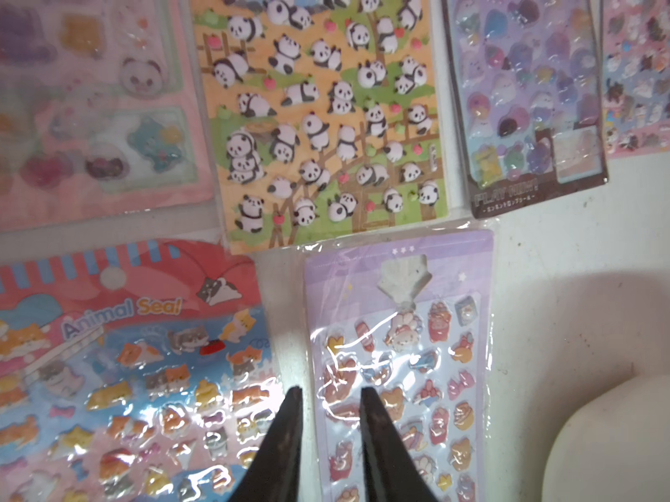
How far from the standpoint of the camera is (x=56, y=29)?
0.082m

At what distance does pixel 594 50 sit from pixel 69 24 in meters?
0.234

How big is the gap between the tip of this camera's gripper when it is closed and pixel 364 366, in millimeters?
38

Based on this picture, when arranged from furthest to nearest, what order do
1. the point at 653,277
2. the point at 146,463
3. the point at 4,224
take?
1. the point at 653,277
2. the point at 146,463
3. the point at 4,224

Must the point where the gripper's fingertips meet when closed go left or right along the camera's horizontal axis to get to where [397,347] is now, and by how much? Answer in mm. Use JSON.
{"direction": "right", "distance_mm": 32}

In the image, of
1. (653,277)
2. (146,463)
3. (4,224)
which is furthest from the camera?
(653,277)

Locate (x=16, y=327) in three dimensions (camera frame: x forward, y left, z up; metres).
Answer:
(0.088, 0.102, -0.023)

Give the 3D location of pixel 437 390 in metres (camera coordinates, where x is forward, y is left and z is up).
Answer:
(0.147, -0.053, -0.067)

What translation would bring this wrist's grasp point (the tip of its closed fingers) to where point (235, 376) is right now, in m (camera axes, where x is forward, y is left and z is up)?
(0.016, 0.038, 0.002)

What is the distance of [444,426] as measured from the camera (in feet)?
0.497

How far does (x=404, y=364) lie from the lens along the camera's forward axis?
138 millimetres

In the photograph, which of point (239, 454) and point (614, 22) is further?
point (614, 22)

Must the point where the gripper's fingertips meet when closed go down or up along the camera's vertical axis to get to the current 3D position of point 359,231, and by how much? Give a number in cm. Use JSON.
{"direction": "up", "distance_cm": 5.7}

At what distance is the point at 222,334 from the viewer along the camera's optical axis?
0.109 metres

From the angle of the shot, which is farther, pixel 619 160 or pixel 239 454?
pixel 619 160

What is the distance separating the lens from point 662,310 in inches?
8.03

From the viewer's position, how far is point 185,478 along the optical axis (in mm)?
111

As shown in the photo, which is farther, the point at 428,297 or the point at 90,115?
the point at 428,297

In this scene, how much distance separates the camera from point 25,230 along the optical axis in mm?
86

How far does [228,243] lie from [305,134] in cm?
4.9

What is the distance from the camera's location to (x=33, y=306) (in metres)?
0.089

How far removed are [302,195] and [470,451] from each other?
16.1 centimetres

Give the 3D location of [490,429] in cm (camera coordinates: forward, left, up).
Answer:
(16.3, -8.8, -9.5)

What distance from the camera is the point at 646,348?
203 mm

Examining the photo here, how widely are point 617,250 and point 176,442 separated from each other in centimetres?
25.8

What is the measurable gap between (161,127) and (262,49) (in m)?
0.045

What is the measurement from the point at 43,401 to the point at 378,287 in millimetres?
127
